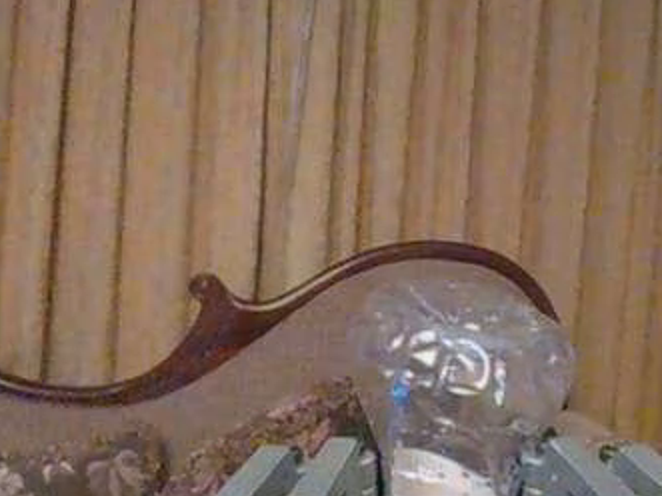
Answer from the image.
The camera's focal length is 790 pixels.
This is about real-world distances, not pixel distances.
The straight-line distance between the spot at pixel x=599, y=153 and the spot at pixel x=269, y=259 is 102 cm.
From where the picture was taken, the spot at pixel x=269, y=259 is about 224 cm away.
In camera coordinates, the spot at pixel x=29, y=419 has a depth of 165 cm.
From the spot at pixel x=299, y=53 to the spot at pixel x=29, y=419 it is 119 cm.
